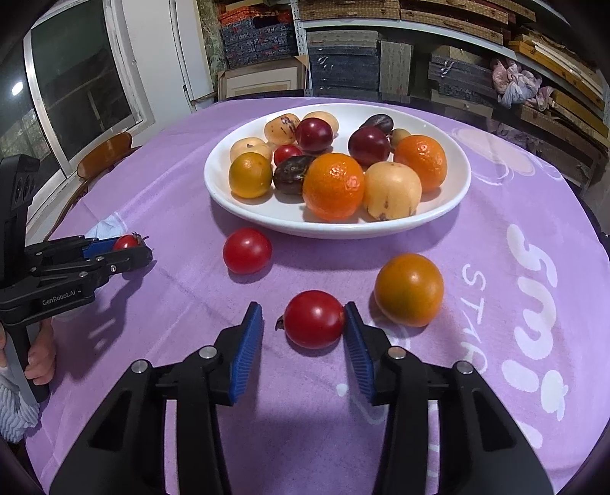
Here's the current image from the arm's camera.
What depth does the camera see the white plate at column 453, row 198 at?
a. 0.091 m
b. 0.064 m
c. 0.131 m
c
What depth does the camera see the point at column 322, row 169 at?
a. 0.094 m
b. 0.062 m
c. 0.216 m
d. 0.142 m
d
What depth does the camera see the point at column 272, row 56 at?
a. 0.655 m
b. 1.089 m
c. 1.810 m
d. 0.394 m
b
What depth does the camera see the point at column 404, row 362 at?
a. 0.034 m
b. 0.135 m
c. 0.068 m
c
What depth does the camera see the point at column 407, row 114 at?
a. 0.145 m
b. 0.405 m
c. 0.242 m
c
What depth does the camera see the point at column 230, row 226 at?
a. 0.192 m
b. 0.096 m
a
